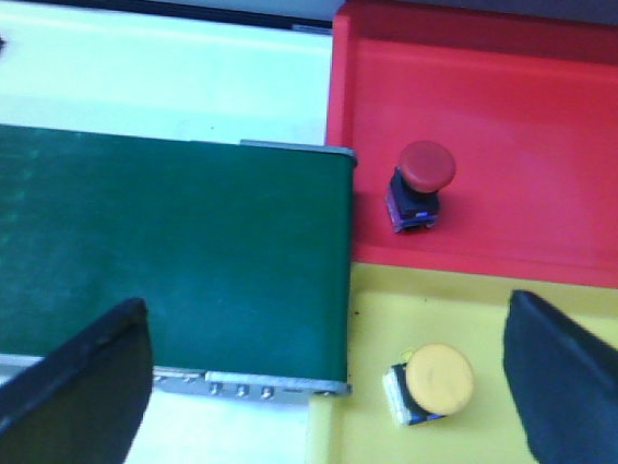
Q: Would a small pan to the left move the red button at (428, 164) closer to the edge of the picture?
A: yes
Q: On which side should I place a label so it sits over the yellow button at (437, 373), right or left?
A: right
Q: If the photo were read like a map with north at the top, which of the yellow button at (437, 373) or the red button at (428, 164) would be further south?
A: the yellow button
